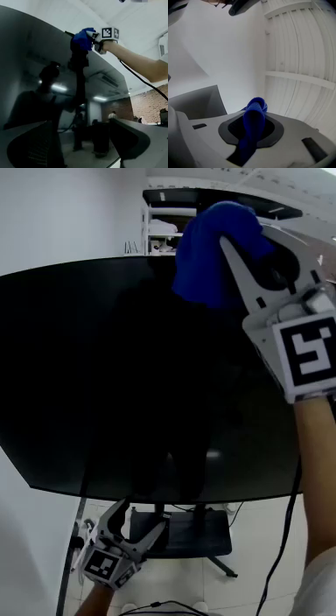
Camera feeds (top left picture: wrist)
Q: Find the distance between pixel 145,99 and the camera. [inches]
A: 158.4 in
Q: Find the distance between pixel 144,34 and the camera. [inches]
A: 54.5 in
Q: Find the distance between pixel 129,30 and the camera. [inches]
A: 53.1 in
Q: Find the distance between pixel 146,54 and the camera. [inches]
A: 78.0 in
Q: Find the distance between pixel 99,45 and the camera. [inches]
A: 15.5 in
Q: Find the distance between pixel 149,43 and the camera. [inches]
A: 63.3 in
